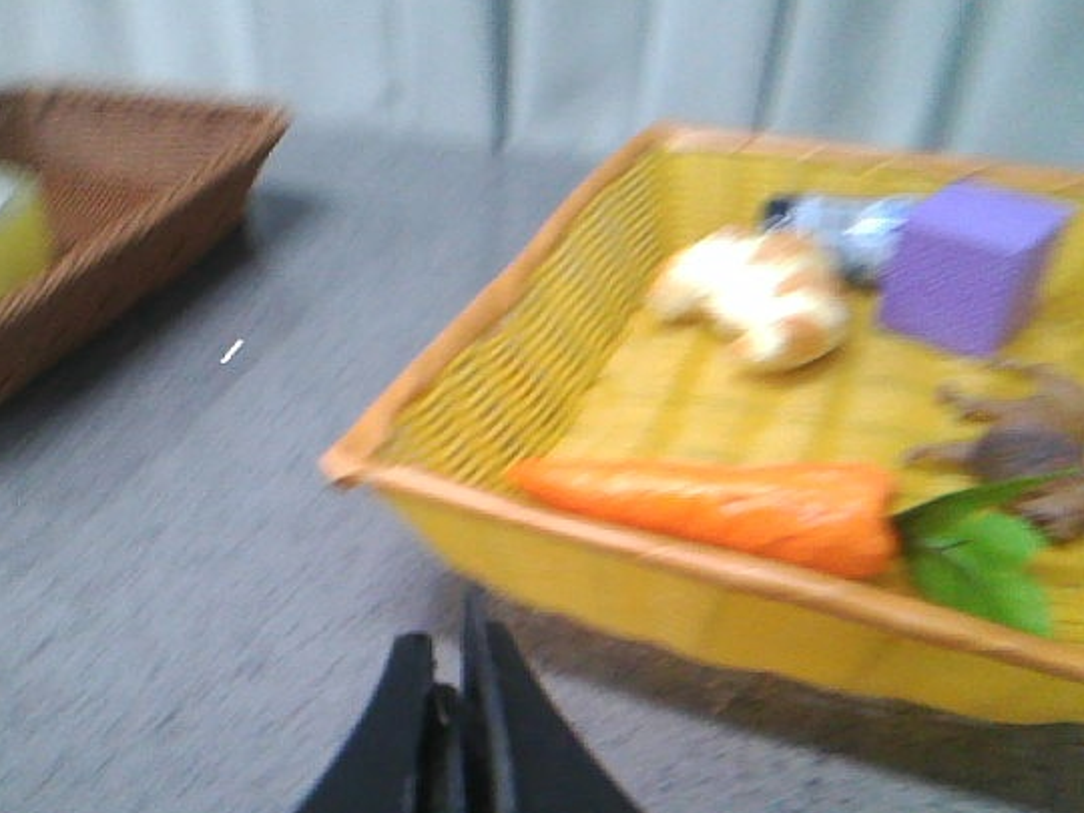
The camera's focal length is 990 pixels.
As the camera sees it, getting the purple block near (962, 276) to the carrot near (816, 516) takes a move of 119 mm left, 104 mm down and 132 mm back.
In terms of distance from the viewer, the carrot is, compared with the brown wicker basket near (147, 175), closer.
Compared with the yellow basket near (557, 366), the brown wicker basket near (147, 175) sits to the left in the photo.
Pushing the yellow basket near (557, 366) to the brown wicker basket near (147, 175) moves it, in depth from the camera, farther
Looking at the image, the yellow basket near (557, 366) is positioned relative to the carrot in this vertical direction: up.
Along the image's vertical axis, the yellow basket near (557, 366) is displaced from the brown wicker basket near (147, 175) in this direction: down.
